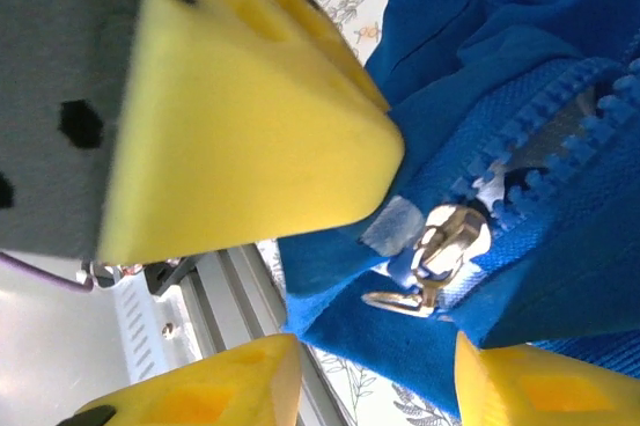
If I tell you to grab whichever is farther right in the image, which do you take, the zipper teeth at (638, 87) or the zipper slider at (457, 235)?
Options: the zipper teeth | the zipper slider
the zipper teeth

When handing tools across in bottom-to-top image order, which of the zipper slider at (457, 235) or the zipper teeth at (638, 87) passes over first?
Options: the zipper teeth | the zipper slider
the zipper slider

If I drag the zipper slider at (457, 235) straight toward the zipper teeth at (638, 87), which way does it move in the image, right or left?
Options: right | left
right

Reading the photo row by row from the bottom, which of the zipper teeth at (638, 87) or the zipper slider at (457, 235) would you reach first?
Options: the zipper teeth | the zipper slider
the zipper slider

